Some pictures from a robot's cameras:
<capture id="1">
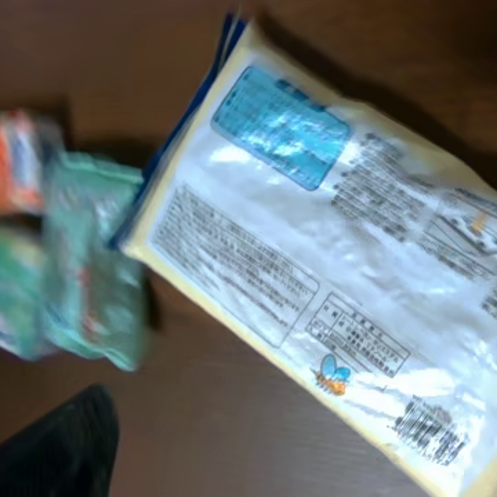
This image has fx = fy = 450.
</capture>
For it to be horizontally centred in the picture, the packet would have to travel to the left.
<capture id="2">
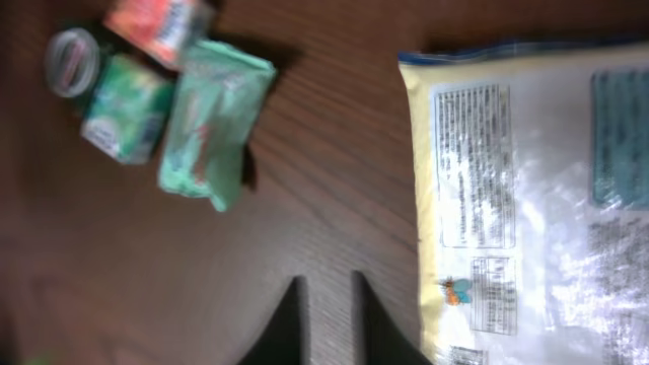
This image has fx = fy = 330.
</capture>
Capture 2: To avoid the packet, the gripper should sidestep right.
